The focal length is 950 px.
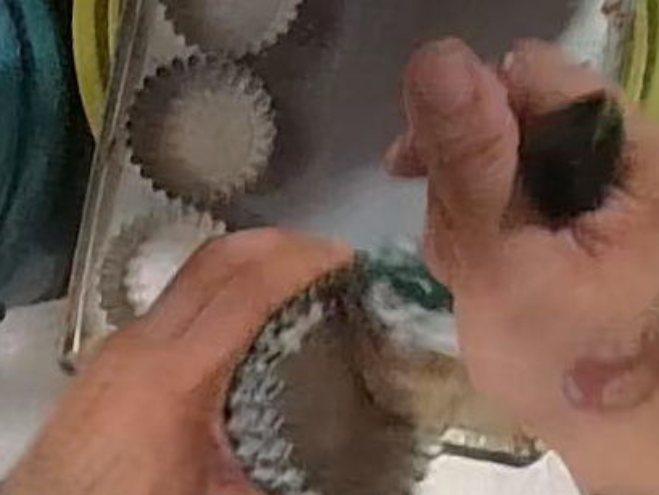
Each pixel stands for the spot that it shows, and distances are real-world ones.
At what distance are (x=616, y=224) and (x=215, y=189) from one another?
1.374 feet

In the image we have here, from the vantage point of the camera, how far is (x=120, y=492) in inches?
13.73

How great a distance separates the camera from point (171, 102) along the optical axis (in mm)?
630

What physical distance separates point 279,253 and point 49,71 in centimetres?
38.6

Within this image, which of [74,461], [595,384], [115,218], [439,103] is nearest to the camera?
[439,103]

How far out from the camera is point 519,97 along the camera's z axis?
9.72 inches

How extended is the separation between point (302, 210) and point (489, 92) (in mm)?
419

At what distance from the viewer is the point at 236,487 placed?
0.36 m

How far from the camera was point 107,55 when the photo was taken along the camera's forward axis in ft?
2.22

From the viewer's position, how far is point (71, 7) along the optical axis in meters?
0.68

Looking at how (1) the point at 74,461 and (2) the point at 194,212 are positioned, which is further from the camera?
(2) the point at 194,212

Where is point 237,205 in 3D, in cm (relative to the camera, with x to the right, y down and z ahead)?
(-6.3, -2.8, 64.3)

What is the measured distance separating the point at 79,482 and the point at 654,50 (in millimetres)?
530

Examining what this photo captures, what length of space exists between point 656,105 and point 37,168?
44.7 centimetres

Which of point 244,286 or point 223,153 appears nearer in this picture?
point 244,286

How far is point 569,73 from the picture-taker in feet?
0.80

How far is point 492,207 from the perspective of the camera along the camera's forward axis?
240mm

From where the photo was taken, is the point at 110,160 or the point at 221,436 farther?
the point at 110,160

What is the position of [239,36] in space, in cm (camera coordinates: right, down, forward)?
(-6.3, -14.6, 65.1)

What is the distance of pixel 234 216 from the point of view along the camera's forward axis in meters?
0.64

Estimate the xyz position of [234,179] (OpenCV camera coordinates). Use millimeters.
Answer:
(-65, -46, 641)

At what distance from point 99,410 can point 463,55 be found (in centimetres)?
20.8

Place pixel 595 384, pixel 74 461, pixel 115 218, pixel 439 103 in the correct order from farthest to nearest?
1. pixel 115 218
2. pixel 74 461
3. pixel 595 384
4. pixel 439 103
